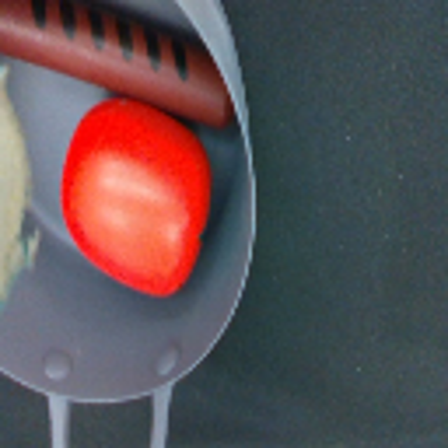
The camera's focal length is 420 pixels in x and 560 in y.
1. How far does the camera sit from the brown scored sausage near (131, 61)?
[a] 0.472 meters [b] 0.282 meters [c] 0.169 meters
[c]
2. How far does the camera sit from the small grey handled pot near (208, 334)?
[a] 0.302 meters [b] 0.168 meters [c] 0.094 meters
[b]
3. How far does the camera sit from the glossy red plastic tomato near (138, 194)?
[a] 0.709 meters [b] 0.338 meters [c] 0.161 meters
[c]
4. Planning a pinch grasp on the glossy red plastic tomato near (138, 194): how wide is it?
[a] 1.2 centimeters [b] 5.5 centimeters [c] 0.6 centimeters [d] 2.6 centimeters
[b]
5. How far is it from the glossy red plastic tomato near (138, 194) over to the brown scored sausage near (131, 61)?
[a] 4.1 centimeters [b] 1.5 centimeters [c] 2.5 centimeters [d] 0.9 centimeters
[a]
